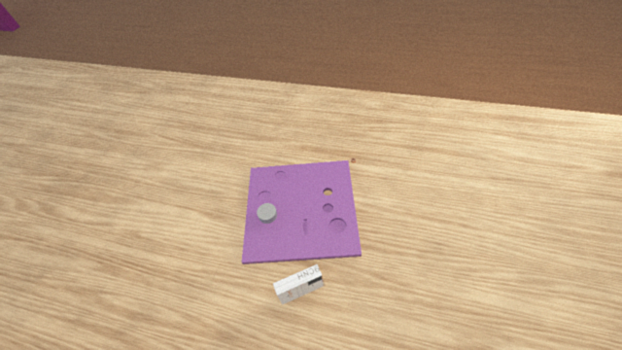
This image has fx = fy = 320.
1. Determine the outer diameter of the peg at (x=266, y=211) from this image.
~3.6 cm.
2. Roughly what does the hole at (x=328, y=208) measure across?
~2.1 cm.
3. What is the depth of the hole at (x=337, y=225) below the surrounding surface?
~0.7 cm.
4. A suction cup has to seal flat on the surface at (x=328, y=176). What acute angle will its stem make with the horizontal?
~90 deg.
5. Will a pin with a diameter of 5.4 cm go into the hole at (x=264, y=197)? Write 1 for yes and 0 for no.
0
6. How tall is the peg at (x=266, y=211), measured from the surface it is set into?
~1.5 cm.
